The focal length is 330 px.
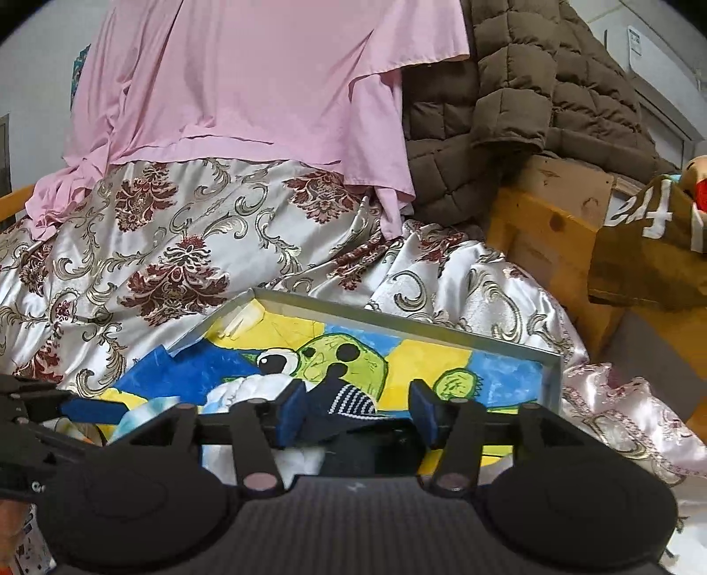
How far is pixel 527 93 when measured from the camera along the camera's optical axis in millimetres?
344

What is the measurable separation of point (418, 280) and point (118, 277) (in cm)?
43.7

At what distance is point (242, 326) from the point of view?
366mm

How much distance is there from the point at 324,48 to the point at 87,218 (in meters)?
0.714

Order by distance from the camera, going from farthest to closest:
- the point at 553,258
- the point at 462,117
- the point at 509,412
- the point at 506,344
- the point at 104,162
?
the point at 104,162 → the point at 462,117 → the point at 553,258 → the point at 506,344 → the point at 509,412

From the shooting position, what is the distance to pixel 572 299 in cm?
31.9

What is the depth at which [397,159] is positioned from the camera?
0.550 meters

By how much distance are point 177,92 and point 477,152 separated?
0.819 meters

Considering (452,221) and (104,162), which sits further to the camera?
(104,162)

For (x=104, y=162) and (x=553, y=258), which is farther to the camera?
(x=104, y=162)

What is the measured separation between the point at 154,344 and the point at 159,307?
8.4 centimetres

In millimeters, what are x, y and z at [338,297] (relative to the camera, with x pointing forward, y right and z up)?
(491, -30, 15)

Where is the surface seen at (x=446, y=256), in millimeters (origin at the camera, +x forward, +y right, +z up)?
(443, 122, 72)

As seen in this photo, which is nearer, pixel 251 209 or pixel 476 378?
pixel 476 378

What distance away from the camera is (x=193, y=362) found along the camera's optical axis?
1.033 ft

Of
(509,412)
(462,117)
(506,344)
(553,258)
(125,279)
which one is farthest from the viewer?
(462,117)

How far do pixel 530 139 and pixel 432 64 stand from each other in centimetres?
27.6

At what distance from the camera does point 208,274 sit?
0.422 m

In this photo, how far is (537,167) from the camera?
42.4cm

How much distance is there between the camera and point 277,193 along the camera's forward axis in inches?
19.53

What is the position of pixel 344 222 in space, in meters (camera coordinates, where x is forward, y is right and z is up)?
(0.522, -0.021, 0.139)

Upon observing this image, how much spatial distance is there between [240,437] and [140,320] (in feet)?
1.422

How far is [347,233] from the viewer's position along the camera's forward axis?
1.680 feet
